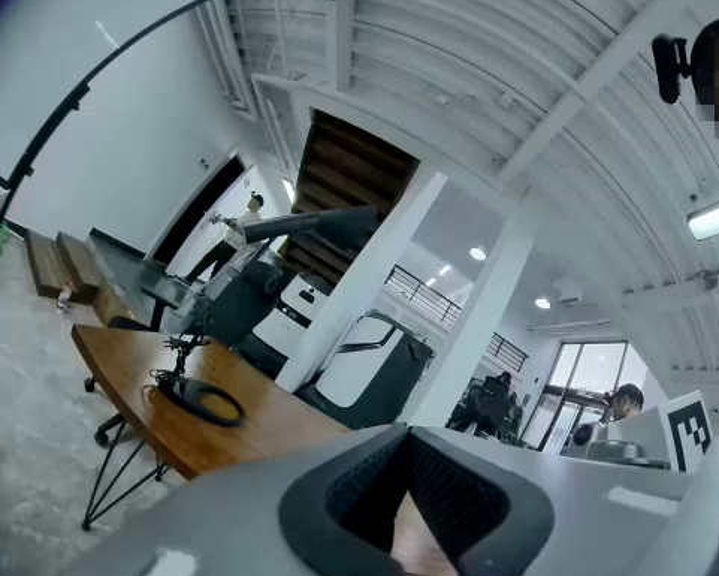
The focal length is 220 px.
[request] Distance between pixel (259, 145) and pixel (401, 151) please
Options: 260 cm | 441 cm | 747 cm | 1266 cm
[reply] 260 cm
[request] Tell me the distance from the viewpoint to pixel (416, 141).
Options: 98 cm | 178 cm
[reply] 178 cm
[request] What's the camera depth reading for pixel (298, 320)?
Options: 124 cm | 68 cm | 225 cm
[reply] 225 cm
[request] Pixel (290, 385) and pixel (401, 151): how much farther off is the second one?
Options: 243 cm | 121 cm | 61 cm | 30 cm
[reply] 61 cm
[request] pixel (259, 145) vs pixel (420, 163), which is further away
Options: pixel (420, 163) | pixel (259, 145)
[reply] pixel (259, 145)
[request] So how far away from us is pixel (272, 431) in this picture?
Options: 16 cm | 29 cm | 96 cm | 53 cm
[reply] 53 cm
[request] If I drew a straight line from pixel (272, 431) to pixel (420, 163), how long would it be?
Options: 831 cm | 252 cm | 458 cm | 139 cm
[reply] 252 cm
